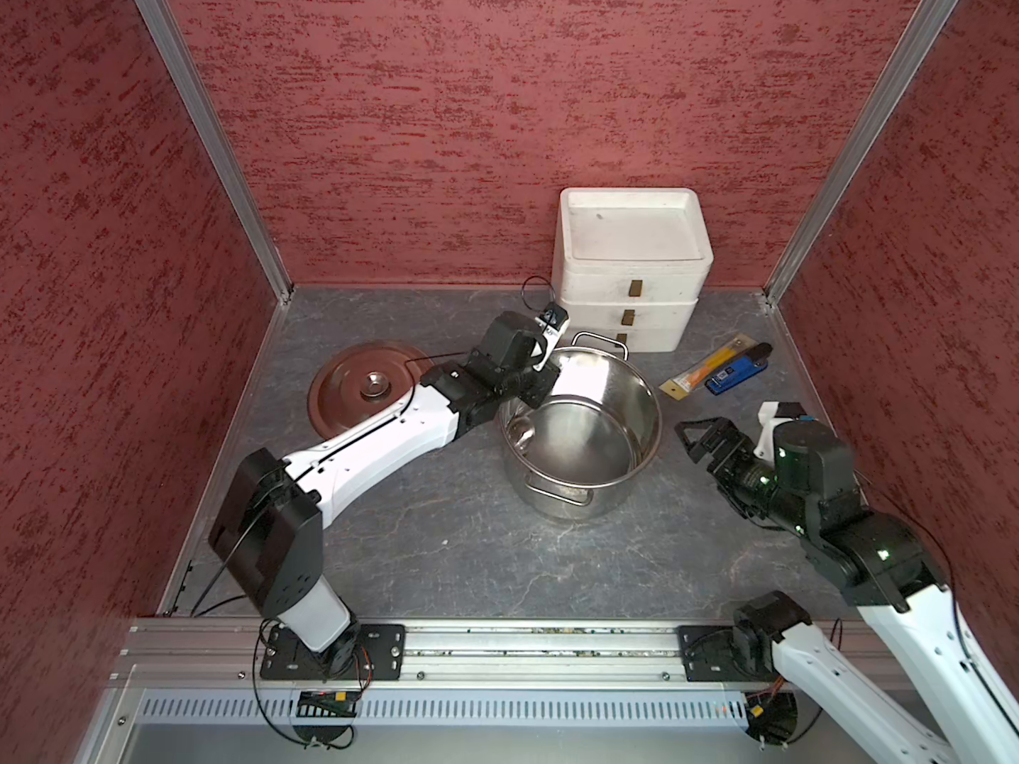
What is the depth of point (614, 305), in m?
0.98
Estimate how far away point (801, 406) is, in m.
0.65
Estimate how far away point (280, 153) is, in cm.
99.9
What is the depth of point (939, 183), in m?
0.80
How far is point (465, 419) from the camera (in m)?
0.59
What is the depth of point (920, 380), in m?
0.84
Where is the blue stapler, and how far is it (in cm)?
(755, 359), 108.5 cm
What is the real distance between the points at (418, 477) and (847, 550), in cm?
66.2
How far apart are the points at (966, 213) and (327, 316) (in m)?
1.18
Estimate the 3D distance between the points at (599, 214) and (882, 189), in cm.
50.3
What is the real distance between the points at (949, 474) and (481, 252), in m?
0.93
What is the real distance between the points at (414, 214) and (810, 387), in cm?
94.3
